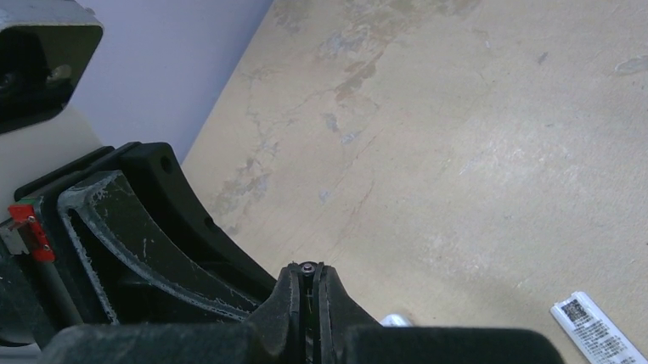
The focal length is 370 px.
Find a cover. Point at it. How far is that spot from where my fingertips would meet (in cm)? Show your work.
Where the fingertips would meet: pixel (311, 269), depth ~ 14.8 cm
Cover: pixel (605, 341), depth ~ 21.5 cm
Ahead = object depth - fingertip depth = 21.5 - 14.8 = 6.7 cm
Right of the fingertips ~ 17.3 cm
Down from the fingertips ~ 5.5 cm
Total distance = sqrt(ahead**2 + right**2 + down**2) = sqrt(6.7**2 + 17.3**2 + 5.5**2) = 19.4 cm
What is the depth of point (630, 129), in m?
0.245
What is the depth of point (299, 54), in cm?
52.4
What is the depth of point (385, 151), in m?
0.370
